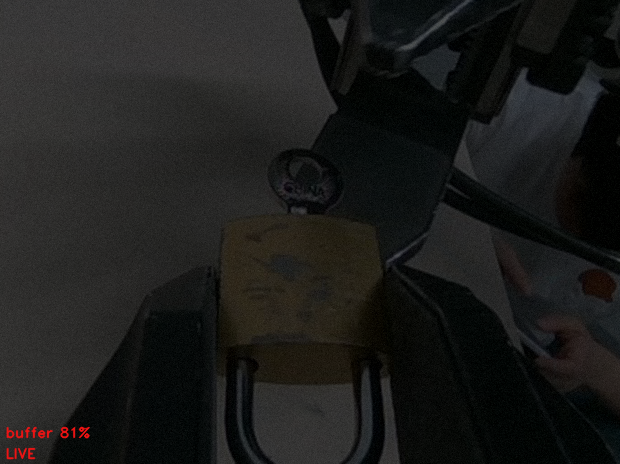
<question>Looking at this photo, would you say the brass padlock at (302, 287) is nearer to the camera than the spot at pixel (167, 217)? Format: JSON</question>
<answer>{"result": true}</answer>
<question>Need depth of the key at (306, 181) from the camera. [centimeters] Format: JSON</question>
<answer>{"result_cm": 11.6}</answer>
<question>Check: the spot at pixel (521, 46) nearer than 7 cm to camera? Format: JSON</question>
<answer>{"result": false}</answer>
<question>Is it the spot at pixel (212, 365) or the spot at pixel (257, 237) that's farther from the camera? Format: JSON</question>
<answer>{"result": "spot at pixel (257, 237)"}</answer>
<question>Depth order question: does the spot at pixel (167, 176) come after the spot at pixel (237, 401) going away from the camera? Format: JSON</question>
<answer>{"result": true}</answer>
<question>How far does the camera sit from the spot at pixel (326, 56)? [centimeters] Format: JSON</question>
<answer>{"result_cm": 19.9}</answer>
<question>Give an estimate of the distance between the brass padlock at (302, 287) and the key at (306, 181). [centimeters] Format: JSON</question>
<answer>{"result_cm": 2.5}</answer>
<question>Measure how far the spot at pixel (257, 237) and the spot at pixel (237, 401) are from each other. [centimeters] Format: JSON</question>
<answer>{"result_cm": 2.5}</answer>
